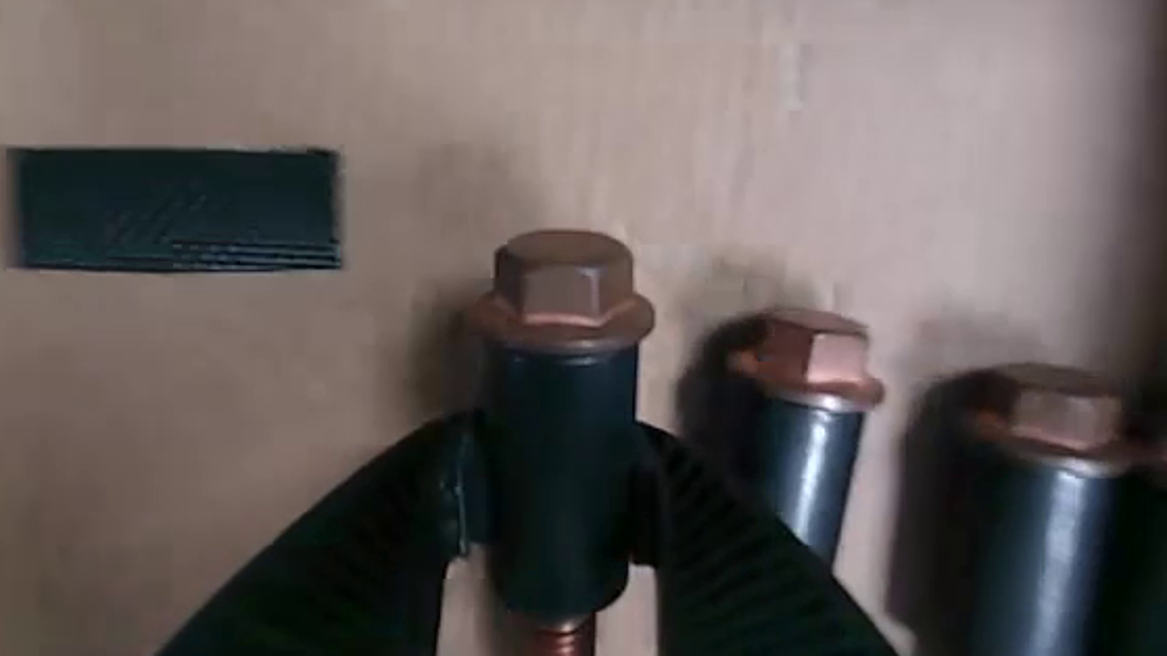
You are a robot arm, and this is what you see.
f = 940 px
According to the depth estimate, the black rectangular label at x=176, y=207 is 14 centimeters from the camera.
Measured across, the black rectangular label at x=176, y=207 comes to 2 centimeters.
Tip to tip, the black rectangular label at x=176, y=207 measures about 5 centimeters.
